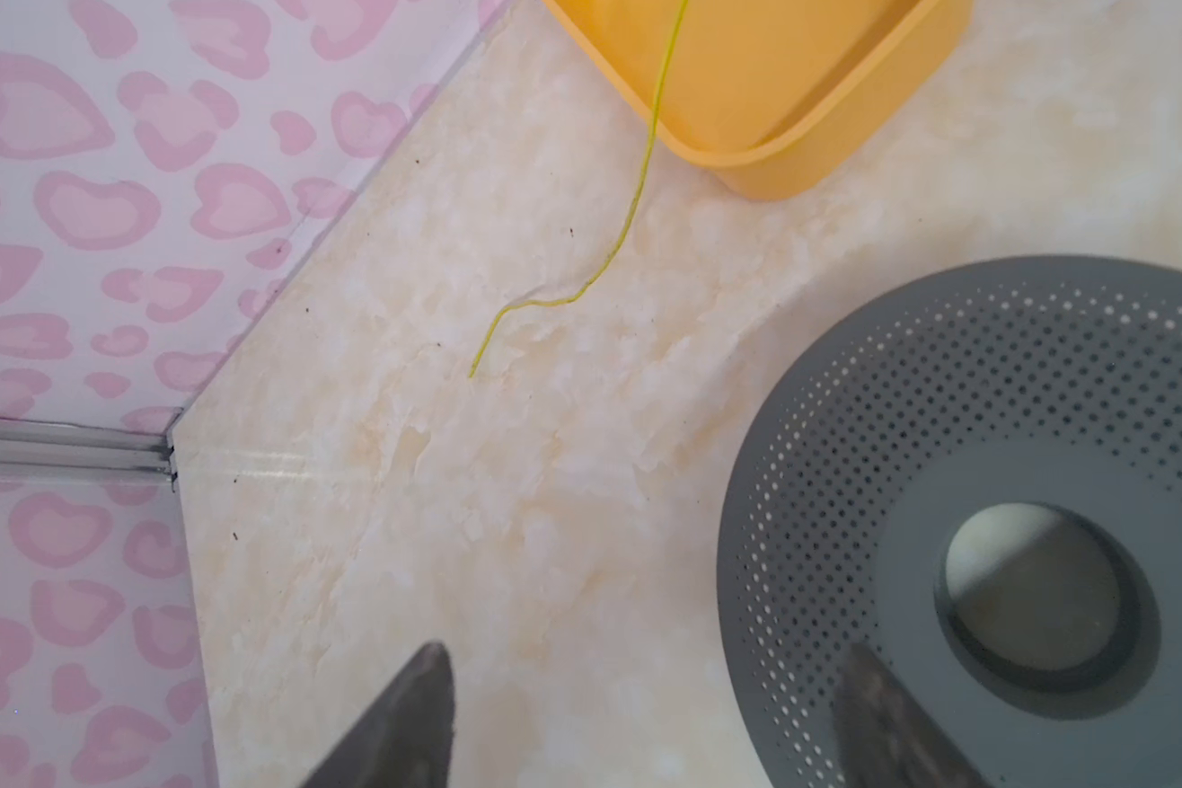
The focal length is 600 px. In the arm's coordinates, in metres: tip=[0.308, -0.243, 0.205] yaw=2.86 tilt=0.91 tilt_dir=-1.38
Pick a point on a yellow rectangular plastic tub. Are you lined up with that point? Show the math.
Yellow rectangular plastic tub: pixel (832, 6)
Where the gripper would land if lowered vertically: (824, 608)
Offset right in the picture ≈ 0.018 m
Offset up in the picture ≈ 0.274 m
Picture right, in the arm's axes = (cos(yaw), sin(yaw)) = (cos(2.86), sin(2.86)) = (-0.961, 0.278)
Picture up, in the arm's axes = (-sin(yaw), cos(yaw)) = (-0.278, -0.961)
Move = offset right * picture right + offset up * picture up = 0.018 * (-0.961, 0.278) + 0.274 * (-0.278, -0.961) = (-0.093, -0.258) m
New position = tip + move = (0.308, -0.243) + (-0.093, -0.258) = (0.215, -0.501) m
Length of the move = sqrt((-0.093)^2 + (-0.258)^2) = 0.274 m
Lined up (within 0.02 m)? 0.274 >= 0.02, so no
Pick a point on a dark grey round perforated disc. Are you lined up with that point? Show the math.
Dark grey round perforated disc: pixel (1119, 392)
Where the gripper would land if lowered vertically: (824, 608)
Offset right in the picture ≈ 0.090 m
Offset up in the picture ≈ 0.058 m
Picture right, in the arm's axes = (cos(yaw), sin(yaw)) = (cos(2.86), sin(2.86)) = (-0.961, 0.278)
Picture up, in the arm's axes = (-sin(yaw), cos(yaw)) = (-0.278, -0.961)
Move = offset right * picture right + offset up * picture up = 0.090 * (-0.961, 0.278) + 0.058 * (-0.278, -0.961) = (-0.103, -0.031) m
New position = tip + move = (0.308, -0.243) + (-0.103, -0.031) = (0.205, -0.274) m
Length of the move = sqrt((-0.103)^2 + (-0.031)^2) = 0.108 m
Lined up (within 0.02 m)? 0.108 >= 0.02, so no
